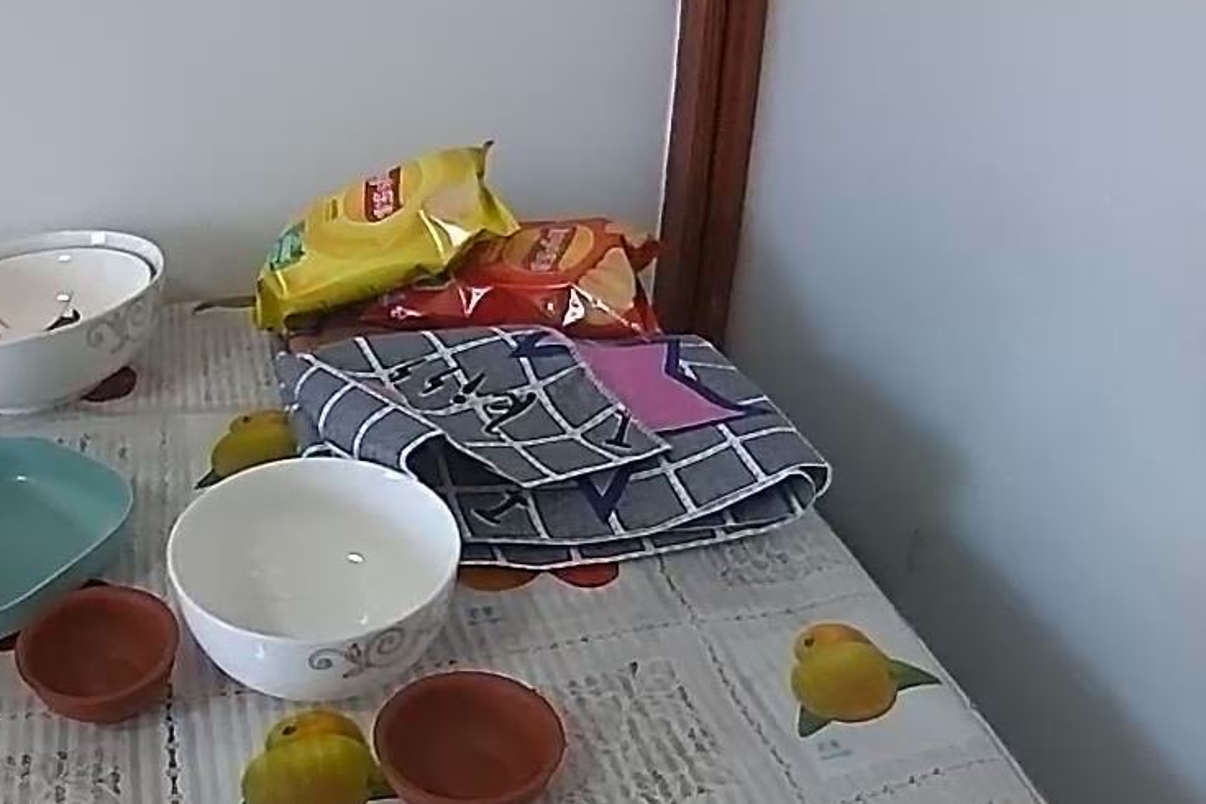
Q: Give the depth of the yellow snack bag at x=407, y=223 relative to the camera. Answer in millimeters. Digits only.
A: 636
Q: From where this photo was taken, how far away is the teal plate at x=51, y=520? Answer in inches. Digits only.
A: 20.2
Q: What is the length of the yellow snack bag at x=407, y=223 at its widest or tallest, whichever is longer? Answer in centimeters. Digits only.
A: 16.6
